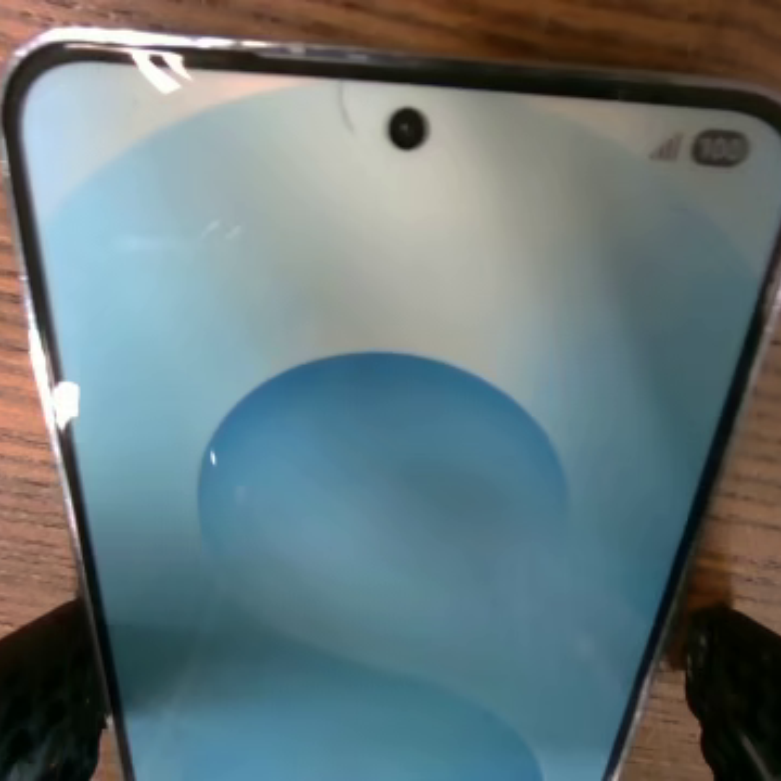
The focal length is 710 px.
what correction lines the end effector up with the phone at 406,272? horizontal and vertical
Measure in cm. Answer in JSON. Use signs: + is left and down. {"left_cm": 0.0, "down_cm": -5.4}
